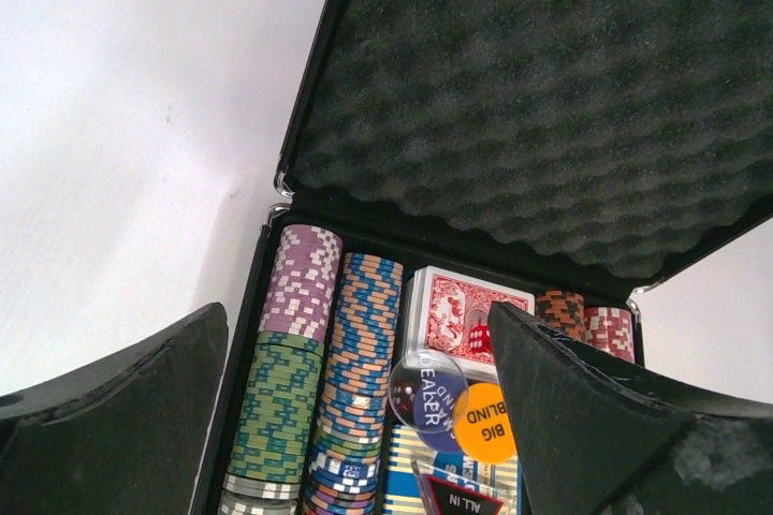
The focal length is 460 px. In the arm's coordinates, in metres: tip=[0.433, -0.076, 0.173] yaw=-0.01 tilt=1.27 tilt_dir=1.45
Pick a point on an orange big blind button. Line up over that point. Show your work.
Orange big blind button: pixel (482, 428)
Going straight down, the gripper lands at: (289, 365)
Gap right in the image ≈ 0.124 m
Gap up in the image ≈ -0.033 m
Image right, in the arm's axes = (cos(yaw), sin(yaw)) = (cos(-0.01), sin(-0.01)) = (1.000, -0.010)
Image up, in the arm's axes = (-sin(yaw), cos(yaw)) = (0.010, 1.000)
Move = gap right · image right + gap up · image up = 0.124 · (1.000, -0.010) + (-0.033) · (0.010, 1.000) = (0.124, -0.034) m
New position = tip + move = (0.433, -0.076) + (0.124, -0.034) = (0.557, -0.110) m
Distance to move = √(0.124² + (-0.034)²) = 0.129 m
Already lined up (within 0.02 m)? 0.129 ≥ 0.02, so no
